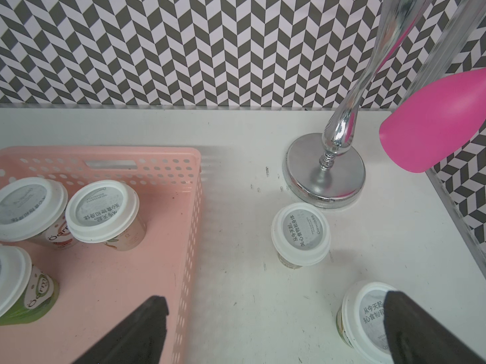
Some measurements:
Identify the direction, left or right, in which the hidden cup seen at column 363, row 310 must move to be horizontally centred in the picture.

left

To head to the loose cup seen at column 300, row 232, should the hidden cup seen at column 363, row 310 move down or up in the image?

up

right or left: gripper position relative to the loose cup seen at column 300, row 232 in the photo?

left

